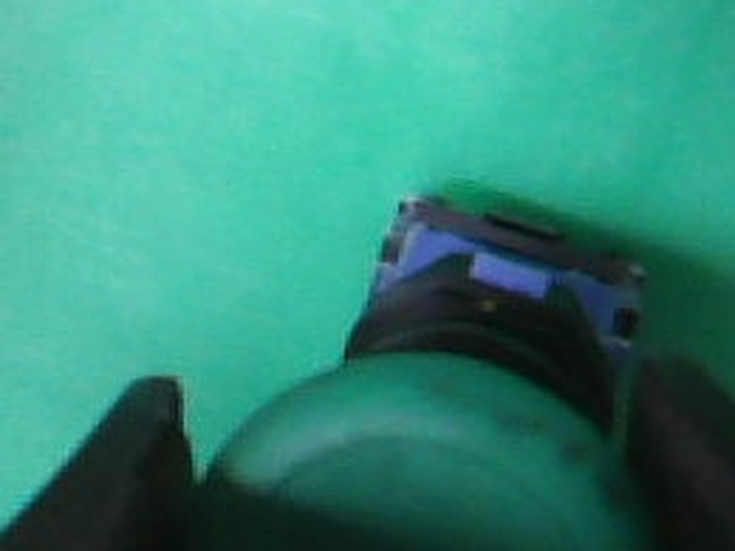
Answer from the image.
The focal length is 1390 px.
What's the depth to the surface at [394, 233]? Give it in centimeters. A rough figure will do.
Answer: 17 centimeters
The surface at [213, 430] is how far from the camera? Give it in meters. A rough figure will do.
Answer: 0.19 meters
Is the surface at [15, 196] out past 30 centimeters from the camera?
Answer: No
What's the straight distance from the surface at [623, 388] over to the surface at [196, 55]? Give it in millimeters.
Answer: 68 millimeters
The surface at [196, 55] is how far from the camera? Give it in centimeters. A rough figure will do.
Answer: 18 centimeters
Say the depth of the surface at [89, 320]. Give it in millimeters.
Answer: 193 millimeters
